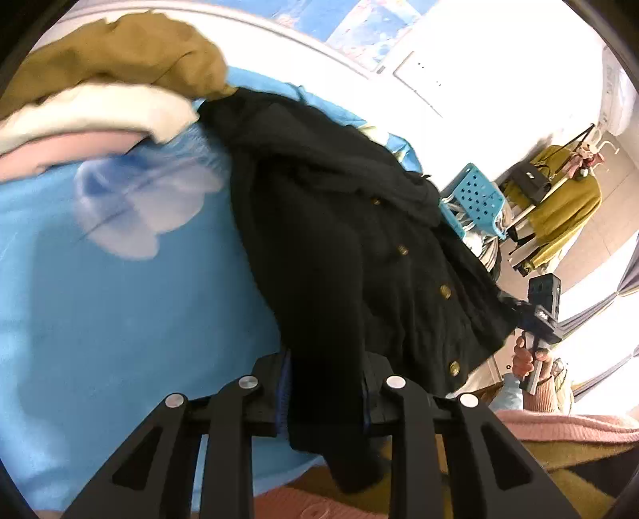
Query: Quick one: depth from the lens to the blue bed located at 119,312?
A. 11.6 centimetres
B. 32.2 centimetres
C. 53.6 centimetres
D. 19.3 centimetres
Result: A
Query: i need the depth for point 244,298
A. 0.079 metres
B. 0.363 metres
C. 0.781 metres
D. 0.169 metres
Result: D
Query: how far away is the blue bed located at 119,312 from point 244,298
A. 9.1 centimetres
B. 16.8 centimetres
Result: A
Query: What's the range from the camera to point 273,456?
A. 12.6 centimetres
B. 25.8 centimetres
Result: A
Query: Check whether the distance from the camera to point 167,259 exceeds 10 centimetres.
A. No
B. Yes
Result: B
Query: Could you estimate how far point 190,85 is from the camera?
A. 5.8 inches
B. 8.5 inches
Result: A
